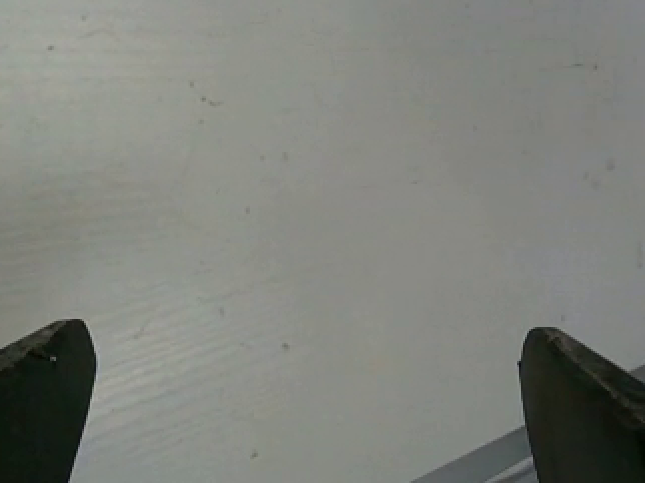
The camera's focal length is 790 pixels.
The depth of the surface at (460,86) is 32.1cm.
The camera sees the surface at (82,180) at a depth of 23.0cm.
Between the surface at (500,82) and the surface at (628,346), the more distant from the lens is the surface at (628,346).
Between the surface at (476,298) and the surface at (620,350), the more distant from the lens is the surface at (620,350).
The picture puts the surface at (512,114) at a depth of 34.0cm.
